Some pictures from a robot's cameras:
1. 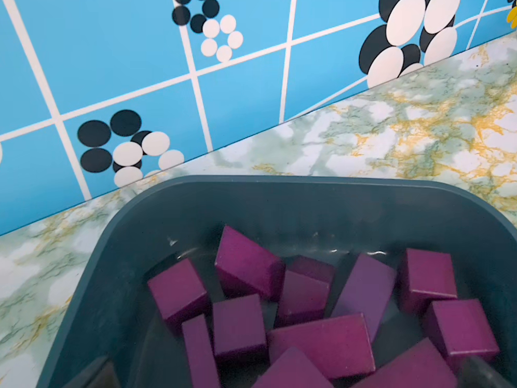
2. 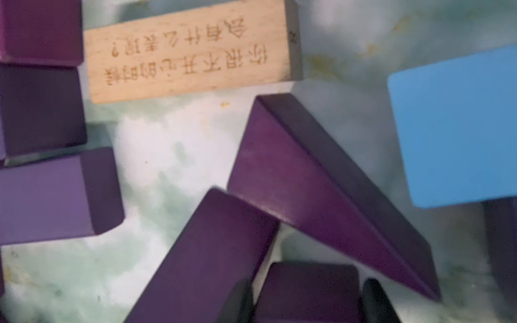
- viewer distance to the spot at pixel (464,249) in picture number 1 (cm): 22.5
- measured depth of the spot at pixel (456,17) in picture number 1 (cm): 41.8
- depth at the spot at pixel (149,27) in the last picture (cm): 11.2
